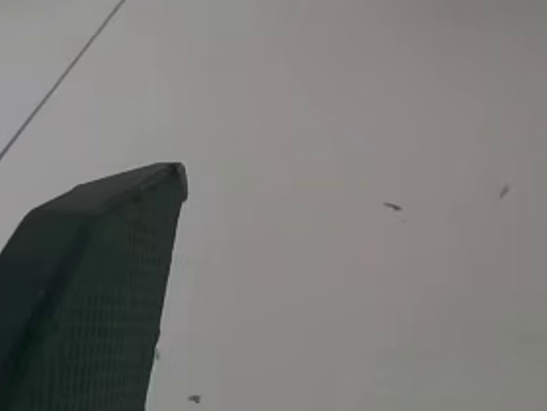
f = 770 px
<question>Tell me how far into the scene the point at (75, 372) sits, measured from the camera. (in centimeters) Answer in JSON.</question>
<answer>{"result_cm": 7.3}</answer>
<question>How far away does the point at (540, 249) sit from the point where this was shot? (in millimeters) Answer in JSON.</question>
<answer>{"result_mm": 194}</answer>
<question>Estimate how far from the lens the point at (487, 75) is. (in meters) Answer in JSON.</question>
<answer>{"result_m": 0.247}</answer>
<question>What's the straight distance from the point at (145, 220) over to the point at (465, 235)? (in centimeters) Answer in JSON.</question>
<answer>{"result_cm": 12.9}</answer>
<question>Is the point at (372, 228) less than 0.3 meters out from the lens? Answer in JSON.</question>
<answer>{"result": true}</answer>
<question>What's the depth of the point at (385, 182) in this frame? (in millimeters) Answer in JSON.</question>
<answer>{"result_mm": 222}</answer>
